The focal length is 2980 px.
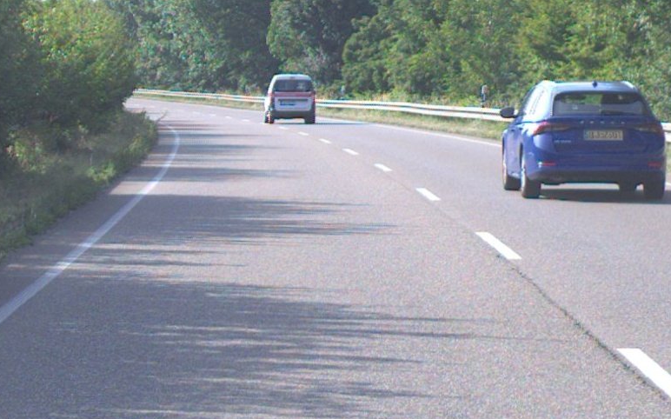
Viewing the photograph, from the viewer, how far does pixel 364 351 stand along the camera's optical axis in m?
16.4

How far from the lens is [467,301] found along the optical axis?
19738mm

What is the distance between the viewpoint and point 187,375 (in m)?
14.9

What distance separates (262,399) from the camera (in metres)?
14.0

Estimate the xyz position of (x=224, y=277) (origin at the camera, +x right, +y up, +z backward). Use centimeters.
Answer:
(-82, -50, -2192)

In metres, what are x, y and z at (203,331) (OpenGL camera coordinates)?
(-0.77, -0.71, -17.46)

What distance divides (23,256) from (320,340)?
742 centimetres

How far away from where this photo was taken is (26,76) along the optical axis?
30807 mm

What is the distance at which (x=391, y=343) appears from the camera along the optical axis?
16.8 metres

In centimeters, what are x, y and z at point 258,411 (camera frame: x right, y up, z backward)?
(-34, -90, -1341)

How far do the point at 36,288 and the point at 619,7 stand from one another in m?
50.8

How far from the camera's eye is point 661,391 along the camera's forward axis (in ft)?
47.2

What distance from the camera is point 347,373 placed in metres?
15.2

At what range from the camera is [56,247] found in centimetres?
2586

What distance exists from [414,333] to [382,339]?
0.38 m
